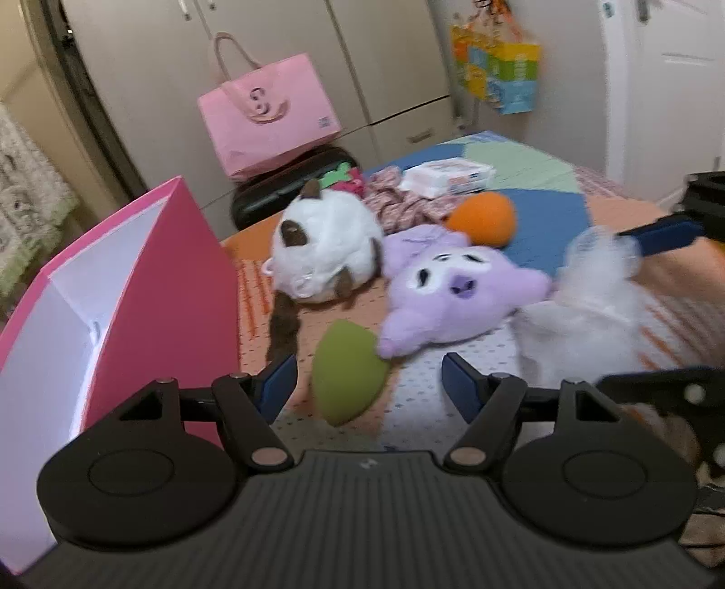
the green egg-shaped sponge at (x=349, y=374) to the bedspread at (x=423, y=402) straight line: 4 cm
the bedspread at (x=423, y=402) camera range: 17 cm
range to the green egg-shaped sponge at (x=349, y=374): 16 cm
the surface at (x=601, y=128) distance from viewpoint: 57 cm
